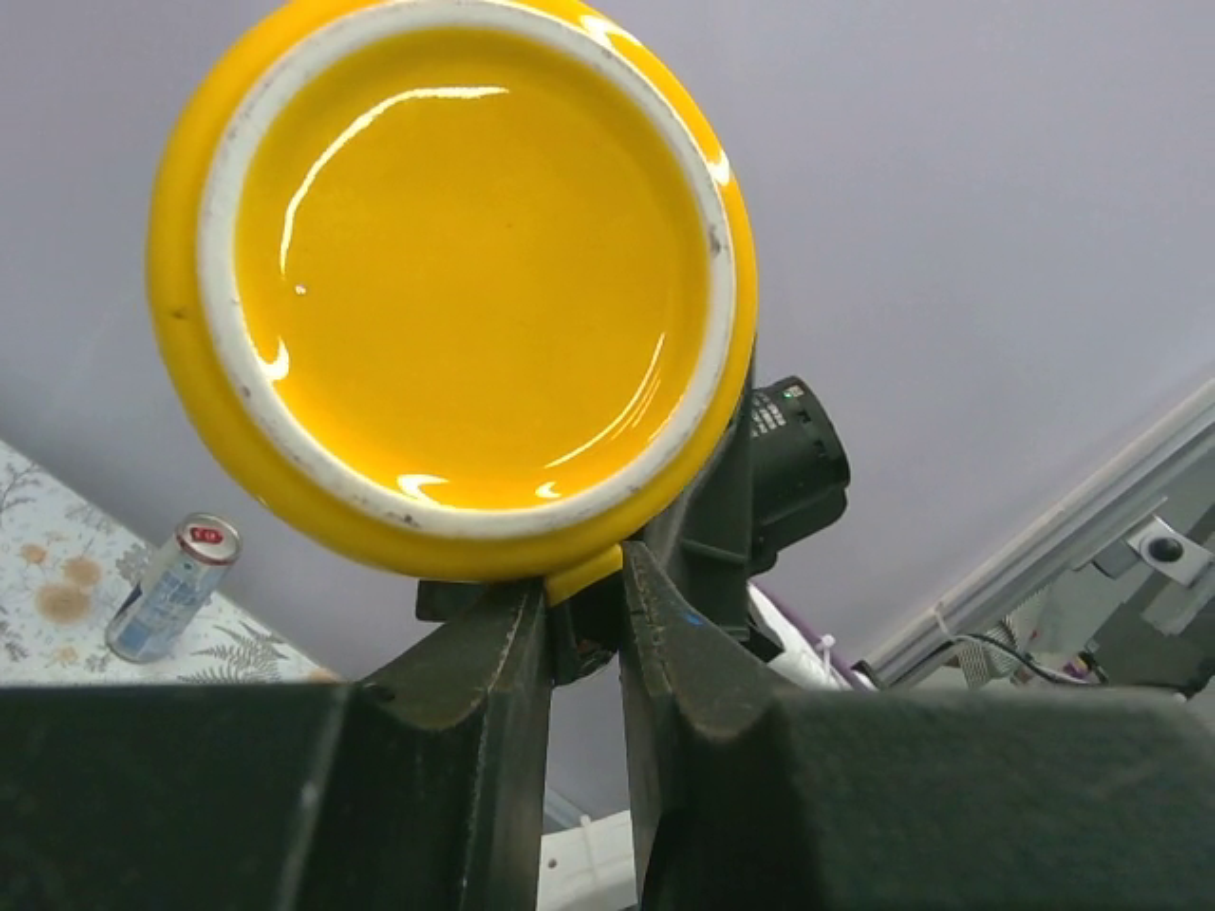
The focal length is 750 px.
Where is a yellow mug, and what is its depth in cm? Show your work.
Pixel: (452, 260)
Edge pixels: (150, 300), (754, 300)
Span in the image = 754 − 150 = 604 px
Real span ≈ 8.1 cm
Depth = focal length × real span / span in the image = 750 × 8.1 / 604 = 10.1 cm
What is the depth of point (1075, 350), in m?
0.651
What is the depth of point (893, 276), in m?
0.634
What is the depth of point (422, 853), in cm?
5.1
